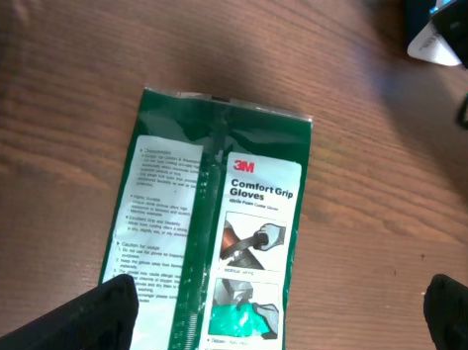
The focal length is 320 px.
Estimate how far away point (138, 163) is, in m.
0.23
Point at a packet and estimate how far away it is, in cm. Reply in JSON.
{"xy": [202, 242], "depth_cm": 23.0}
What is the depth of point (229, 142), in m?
0.25
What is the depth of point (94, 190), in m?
0.23
